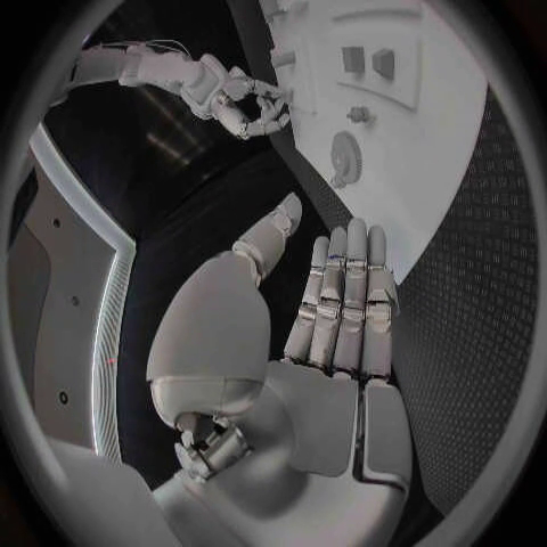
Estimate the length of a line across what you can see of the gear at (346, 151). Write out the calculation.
True size ≈ 6.4 cm
Edges: (346, 131), (346, 185)
Apparent size = 185 - 131 = 54 px
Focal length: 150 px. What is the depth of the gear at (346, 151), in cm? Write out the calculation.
Depth = focal length · true size / apparent size = 150 · 6.4 / 54 = 17.8 cm
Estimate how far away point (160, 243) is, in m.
1.270
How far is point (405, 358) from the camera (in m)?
0.186
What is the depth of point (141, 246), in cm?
134.0
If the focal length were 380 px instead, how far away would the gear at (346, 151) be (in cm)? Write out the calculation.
Depth = focal length · true size / apparent size = 380 · 6.4 / 54 = 45.0 cm
